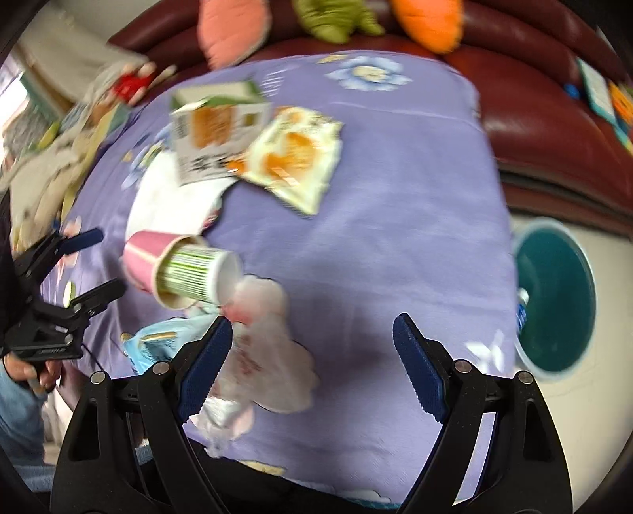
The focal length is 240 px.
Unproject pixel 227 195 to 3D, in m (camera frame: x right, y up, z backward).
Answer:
(-0.100, 0.069, -0.270)

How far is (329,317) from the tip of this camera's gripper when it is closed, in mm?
71

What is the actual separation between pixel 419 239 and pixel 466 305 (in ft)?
0.241

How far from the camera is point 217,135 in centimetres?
20.6

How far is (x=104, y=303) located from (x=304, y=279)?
174mm

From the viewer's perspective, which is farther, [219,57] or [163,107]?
[219,57]

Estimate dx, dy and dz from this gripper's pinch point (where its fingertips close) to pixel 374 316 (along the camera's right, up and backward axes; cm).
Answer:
(5.0, -1.4, -6.1)

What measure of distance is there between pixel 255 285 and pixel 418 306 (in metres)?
0.145

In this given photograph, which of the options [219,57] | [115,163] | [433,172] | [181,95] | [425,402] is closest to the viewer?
[425,402]

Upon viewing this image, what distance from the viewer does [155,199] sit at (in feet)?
0.832

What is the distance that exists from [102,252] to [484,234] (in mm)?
523

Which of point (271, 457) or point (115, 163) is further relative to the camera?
point (115, 163)

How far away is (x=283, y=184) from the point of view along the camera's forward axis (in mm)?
228

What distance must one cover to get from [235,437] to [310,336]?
4.83 inches

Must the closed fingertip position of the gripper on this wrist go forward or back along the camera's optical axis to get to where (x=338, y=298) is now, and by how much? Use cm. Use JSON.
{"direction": "forward", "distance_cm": 7.2}

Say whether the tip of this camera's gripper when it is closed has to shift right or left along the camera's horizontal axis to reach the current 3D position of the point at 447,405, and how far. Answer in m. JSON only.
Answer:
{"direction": "right", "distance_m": 0.041}

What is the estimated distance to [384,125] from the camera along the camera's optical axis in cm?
26.4

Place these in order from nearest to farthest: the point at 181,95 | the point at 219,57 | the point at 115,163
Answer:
1. the point at 181,95
2. the point at 115,163
3. the point at 219,57

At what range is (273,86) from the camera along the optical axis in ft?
1.158

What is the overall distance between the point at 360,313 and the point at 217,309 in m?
0.132

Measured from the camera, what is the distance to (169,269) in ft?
0.609

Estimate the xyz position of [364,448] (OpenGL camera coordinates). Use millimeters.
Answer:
(43, -158, -149)

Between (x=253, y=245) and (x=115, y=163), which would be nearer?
(x=253, y=245)

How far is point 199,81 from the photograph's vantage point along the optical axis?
43.0 cm

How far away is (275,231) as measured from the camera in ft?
0.780

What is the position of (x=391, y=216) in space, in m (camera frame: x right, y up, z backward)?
(0.074, 0.036, -0.219)

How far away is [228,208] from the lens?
0.262 meters
